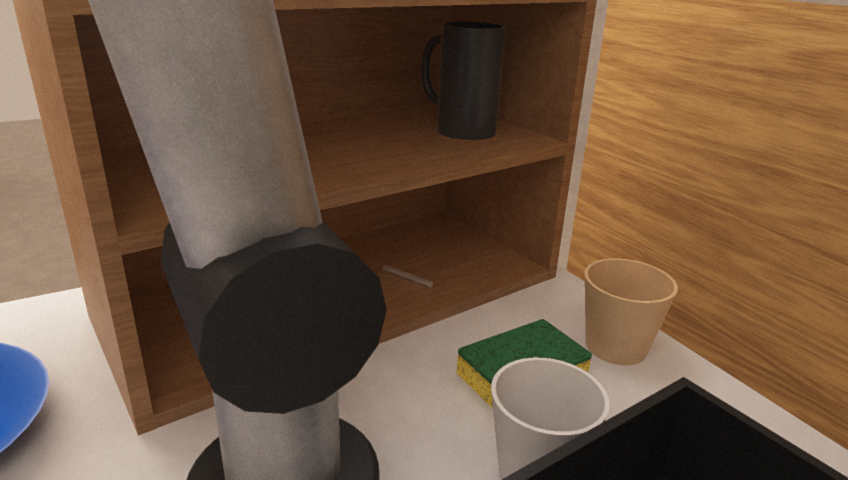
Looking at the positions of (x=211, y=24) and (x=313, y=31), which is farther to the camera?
(x=313, y=31)

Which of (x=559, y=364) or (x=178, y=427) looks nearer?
(x=559, y=364)

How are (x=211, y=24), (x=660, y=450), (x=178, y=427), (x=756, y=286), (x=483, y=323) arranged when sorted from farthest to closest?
(x=756, y=286)
(x=483, y=323)
(x=178, y=427)
(x=660, y=450)
(x=211, y=24)

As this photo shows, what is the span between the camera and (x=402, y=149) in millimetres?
606

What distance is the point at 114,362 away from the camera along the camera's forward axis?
0.49 metres

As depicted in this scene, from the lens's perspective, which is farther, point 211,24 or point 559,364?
point 559,364

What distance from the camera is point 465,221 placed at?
82.4 cm

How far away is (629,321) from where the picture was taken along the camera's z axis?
54.6cm

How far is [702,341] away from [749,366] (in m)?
0.07

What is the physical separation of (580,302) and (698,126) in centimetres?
31.2

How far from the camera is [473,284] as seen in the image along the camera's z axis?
26.68 inches

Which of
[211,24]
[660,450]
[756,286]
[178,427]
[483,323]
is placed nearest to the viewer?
[211,24]

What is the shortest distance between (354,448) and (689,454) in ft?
0.77

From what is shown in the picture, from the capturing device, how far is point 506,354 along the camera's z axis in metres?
0.54

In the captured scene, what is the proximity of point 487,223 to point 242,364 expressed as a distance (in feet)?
1.74

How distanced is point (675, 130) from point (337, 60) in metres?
0.47

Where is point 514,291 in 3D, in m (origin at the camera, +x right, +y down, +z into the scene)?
(0.103, 0.058, 0.691)

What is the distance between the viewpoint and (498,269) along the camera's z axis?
71.2 cm

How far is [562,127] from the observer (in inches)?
25.51

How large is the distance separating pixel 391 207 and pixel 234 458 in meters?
0.48

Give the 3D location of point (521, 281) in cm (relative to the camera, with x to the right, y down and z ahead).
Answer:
(11.1, 4.7, 69.2)

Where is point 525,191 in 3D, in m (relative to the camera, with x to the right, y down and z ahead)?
(0.119, -0.057, 0.716)

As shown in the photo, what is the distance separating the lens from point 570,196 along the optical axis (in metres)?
3.29
